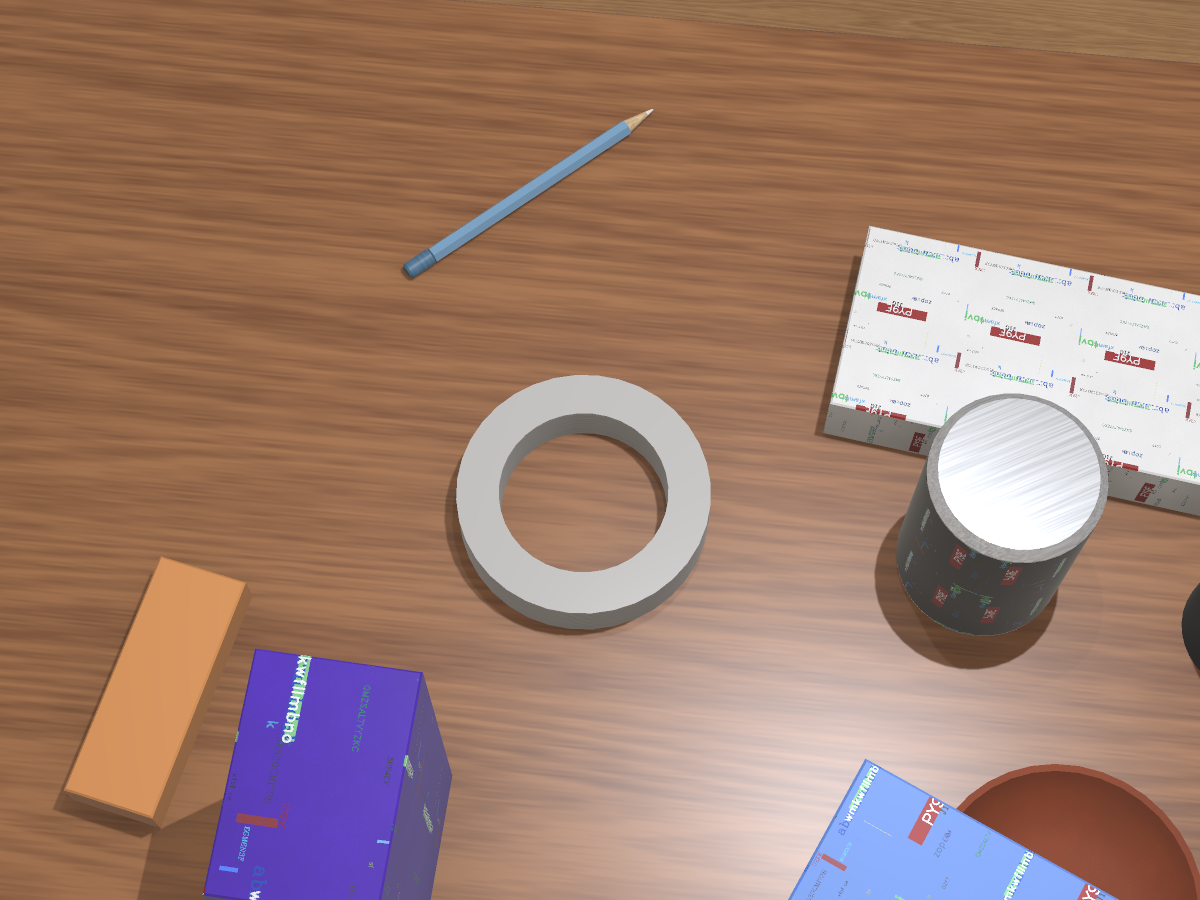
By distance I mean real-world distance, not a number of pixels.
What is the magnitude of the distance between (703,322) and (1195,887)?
1.108ft

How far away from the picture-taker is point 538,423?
992mm

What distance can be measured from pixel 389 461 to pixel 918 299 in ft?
0.833

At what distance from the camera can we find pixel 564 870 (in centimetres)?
94.1

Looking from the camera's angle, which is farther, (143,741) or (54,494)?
(54,494)

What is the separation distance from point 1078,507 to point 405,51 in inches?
16.55

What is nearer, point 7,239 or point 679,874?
point 679,874

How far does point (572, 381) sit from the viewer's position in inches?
39.36

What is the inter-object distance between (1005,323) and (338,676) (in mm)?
369

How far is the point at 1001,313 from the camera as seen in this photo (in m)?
0.998

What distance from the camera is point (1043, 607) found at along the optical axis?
97.0 centimetres

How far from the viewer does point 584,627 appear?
0.979 metres

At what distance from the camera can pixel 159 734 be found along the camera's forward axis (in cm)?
94.3

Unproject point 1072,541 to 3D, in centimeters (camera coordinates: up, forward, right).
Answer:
(-3.7, 88.1, 19.0)

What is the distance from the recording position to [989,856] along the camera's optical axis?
2.088 feet

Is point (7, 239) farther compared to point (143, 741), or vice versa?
point (7, 239)

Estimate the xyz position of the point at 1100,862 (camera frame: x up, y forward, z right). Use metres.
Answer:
(-0.177, 0.938, 0.214)
